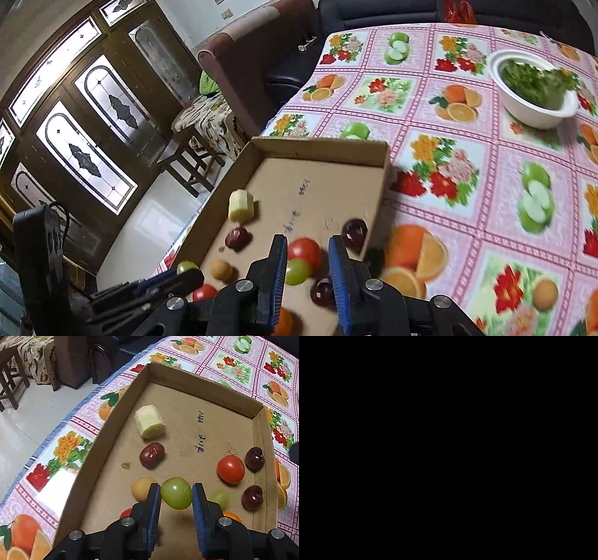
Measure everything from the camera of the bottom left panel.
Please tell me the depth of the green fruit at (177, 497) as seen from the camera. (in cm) It's roughly 11.2 cm from the lens.
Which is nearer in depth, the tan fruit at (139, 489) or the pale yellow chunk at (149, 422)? The tan fruit is nearer.
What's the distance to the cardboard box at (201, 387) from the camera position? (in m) It's roughly 0.265 m from the lens.
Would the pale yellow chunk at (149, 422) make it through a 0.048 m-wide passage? yes
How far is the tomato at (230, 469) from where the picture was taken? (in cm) It's 18.8 cm away.
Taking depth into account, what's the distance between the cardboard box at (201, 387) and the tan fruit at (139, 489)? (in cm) Straight line: 18.6 cm.
